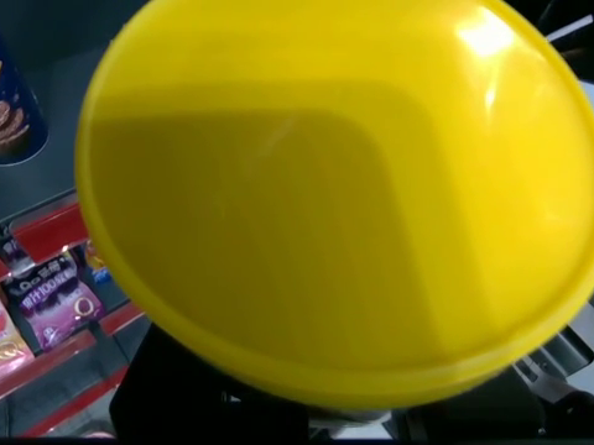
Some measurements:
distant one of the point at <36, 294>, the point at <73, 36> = The point at <36, 294>
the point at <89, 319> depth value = 66cm
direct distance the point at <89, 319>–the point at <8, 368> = 14cm
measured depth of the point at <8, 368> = 61cm
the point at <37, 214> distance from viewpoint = 32cm
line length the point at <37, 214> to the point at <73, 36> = 20cm
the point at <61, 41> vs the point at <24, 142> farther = The point at <61, 41>
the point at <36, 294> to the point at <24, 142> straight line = 43cm
